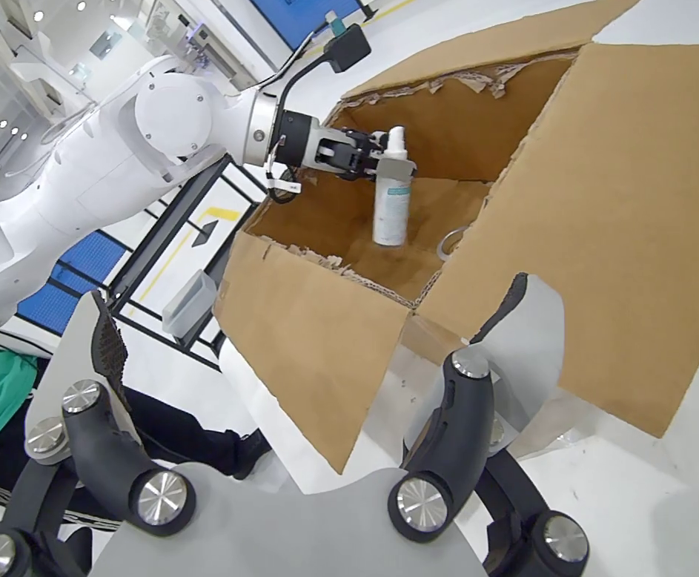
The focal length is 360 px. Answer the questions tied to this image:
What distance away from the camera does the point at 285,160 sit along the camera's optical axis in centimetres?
36.3

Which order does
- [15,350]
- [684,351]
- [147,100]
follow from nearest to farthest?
[684,351] < [147,100] < [15,350]

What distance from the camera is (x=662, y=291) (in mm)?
166

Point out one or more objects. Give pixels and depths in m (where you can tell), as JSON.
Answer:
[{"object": "open cardboard box", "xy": [621, 196], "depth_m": 0.191}, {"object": "white spray bottle", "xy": [391, 193], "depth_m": 0.385}, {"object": "white tape ring", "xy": [451, 245]}]

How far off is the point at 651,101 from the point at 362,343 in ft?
0.74

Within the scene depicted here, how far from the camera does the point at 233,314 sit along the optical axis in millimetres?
389

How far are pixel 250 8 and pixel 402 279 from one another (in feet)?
15.57

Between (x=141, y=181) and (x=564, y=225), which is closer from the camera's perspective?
(x=564, y=225)

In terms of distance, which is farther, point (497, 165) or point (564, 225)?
point (497, 165)

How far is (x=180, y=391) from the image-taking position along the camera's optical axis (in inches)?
75.14

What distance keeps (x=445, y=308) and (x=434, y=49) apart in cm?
36.0

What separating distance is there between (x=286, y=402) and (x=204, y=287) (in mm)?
1265

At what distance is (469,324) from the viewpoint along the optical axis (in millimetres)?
203

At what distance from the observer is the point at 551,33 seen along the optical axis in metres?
0.28

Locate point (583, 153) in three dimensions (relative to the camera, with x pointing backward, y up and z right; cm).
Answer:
(-21.1, 7.9, 13.7)

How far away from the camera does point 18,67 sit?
3.70 m

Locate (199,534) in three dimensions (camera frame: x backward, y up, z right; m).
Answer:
(-0.054, -0.038, -0.024)

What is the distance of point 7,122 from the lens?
403.2 centimetres
